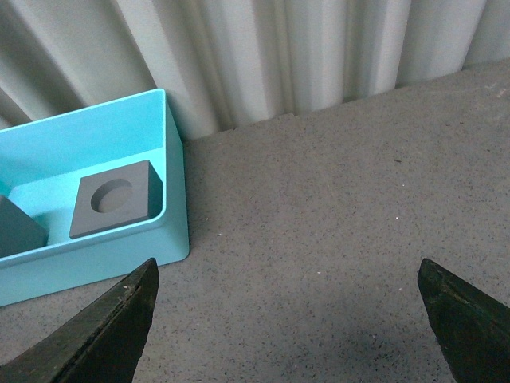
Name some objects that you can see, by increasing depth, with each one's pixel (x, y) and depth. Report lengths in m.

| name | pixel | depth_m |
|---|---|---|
| dark gray block | [115, 198] | 0.376 |
| dark gray block | [19, 233] | 0.385 |
| light blue bin | [43, 163] | 0.506 |

